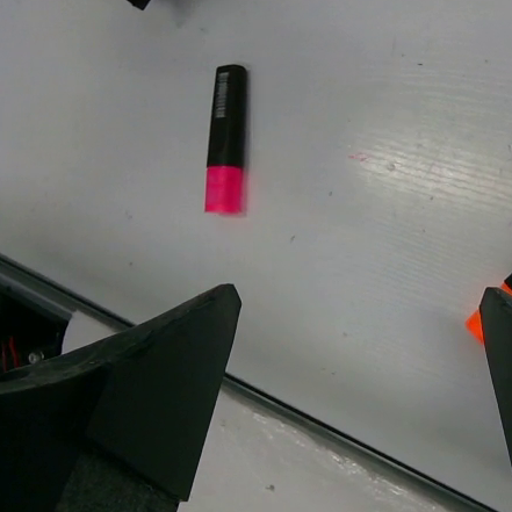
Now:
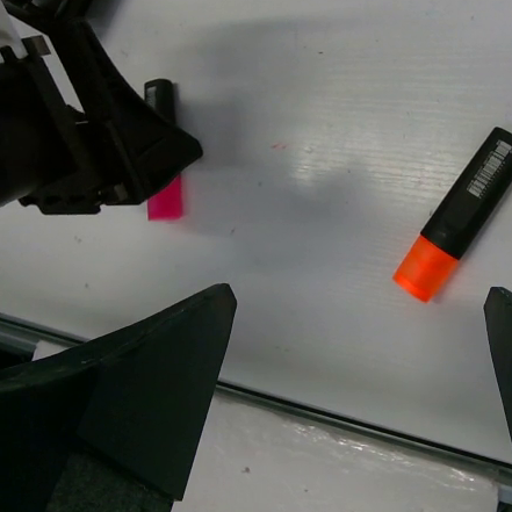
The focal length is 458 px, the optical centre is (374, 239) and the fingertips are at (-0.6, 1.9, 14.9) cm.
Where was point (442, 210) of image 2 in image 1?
out of view
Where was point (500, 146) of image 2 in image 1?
out of view
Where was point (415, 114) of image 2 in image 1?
out of view
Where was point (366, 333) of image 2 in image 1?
[421, 373]
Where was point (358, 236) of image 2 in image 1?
[430, 269]
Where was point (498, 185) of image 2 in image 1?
out of view
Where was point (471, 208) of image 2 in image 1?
out of view
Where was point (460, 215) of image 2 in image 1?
out of view
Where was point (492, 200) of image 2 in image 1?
out of view
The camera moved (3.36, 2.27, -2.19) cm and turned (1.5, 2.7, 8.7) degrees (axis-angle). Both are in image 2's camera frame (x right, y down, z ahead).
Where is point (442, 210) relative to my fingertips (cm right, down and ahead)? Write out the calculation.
Same point in image 1: out of view, so can't triangulate
Estimated depth ≈ 25.7 cm
Right of the camera = (x - centre x) × depth / focal length = (442 - 374) × 25.7 / 458 = 3.8 cm
Down from the camera = (y - centre y) × depth / focal length = (210 - 239) × 25.7 / 458 = -1.6 cm
From the fingertips = (right, down, depth) - fingertips = (3.8, -1.6, 25.7) - (-0.6, 1.9, 14.9) = (4.4, -3.5, 10.8) cm
Between the fingers? no
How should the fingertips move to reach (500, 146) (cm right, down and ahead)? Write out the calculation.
Same point in image 1: out of view, so can't triangulate
Estimated depth ≈ 24.5 cm
Right of the camera = (x - centre x) × depth / focal length = (500 - 374) × 24.5 / 458 = 6.7 cm
Down from the camera = (y - centre y) × depth / focal length = (146 - 239) × 24.5 / 458 = -5.0 cm
From the fingertips = (right, down, depth) - fingertips = (6.7, -5.0, 24.5) - (-0.6, 1.9, 14.9) = (7.3, -6.9, 9.6) cm
Between the fingers? no
